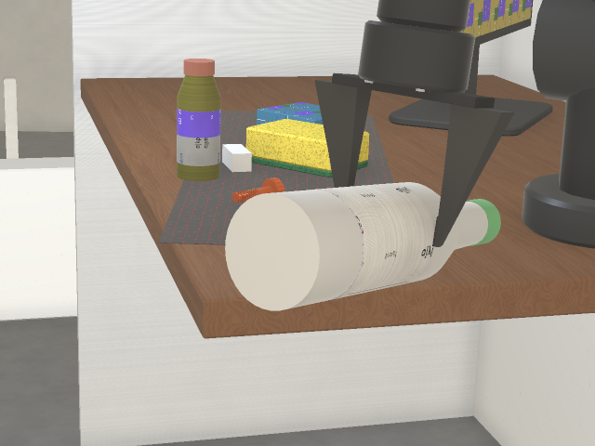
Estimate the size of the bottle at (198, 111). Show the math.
Actual size ≈ 11.8 cm
Edge pixels: (198, 59), (198, 180)
Size in the image = 180 − 59 = 121 px
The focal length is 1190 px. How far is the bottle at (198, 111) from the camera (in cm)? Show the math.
Depth = focal length × actual size / size in the image = 1190 × 11.8 / 121 = 116.0 cm
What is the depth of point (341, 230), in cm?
60.3
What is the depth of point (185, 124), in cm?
114.7
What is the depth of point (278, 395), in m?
1.98
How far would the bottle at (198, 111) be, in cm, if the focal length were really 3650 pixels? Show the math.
Depth = focal length × actual size / size in the image = 3650 × 11.8 / 121 = 356.0 cm
